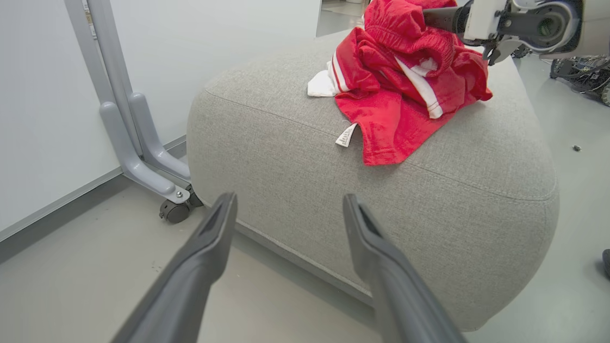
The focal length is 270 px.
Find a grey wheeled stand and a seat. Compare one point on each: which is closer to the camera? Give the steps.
Grey wheeled stand: pixel (135, 147), depth ≈ 65.8 cm
Seat: pixel (423, 217), depth ≈ 30.3 cm
Comparison: 30.3 < 65.8
Answer: seat
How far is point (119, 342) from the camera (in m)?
0.06
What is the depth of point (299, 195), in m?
0.37
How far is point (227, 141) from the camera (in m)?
0.41
